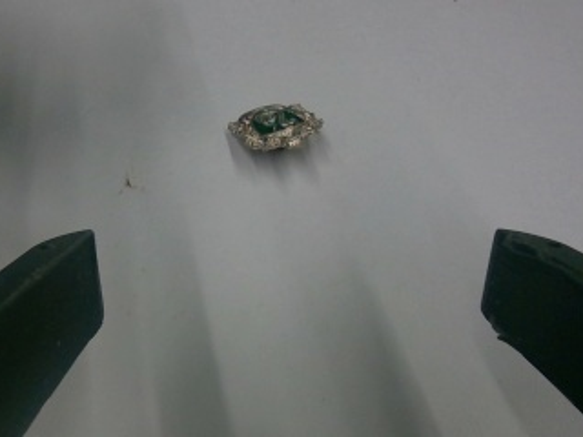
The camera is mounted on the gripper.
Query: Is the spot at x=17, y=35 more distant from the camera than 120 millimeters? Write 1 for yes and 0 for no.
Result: 1
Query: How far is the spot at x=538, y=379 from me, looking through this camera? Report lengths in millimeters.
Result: 121 millimeters.
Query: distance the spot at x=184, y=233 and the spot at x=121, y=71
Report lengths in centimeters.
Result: 10.0 centimeters.
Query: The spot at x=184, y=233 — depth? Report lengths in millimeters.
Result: 141 millimeters.
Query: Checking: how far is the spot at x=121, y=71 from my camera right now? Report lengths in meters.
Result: 0.186 meters.
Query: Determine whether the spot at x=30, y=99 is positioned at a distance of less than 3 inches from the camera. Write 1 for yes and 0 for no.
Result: 0
